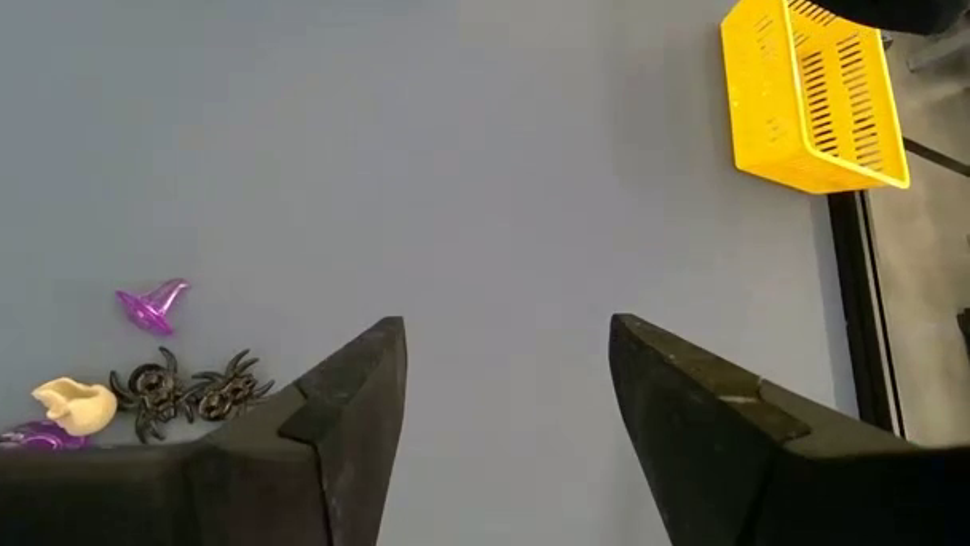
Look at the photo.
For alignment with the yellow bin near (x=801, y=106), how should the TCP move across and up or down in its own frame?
You'd move 20.2 centimetres right and 3.2 centimetres up.

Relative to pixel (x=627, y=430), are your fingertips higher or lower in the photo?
The fingertips are higher in the photo.

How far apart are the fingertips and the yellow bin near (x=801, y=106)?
Looks like 31.4 centimetres.

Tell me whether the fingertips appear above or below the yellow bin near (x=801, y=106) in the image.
In the image, the fingertips are below the yellow bin near (x=801, y=106).

